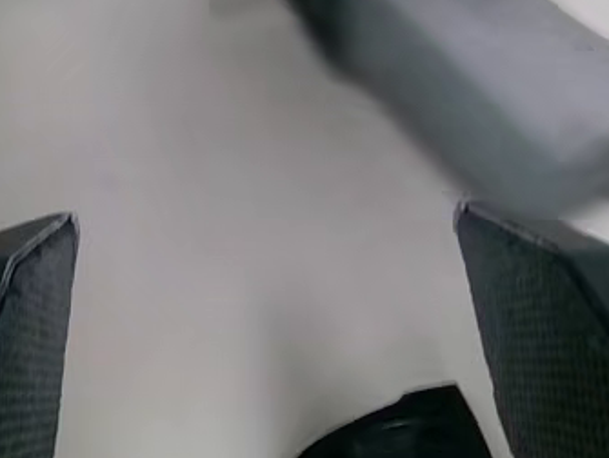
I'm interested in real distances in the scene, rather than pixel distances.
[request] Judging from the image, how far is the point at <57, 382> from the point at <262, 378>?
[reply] Around 11.4cm, point to point.
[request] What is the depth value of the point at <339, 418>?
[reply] Approximately 19.5cm.
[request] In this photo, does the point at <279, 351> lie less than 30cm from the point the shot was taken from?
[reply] yes
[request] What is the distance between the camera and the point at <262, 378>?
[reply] 19.8cm from the camera.
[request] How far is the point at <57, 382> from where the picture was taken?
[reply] I'd estimate 8.7cm.
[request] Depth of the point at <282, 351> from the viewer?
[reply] Somewhere near 20.3cm.
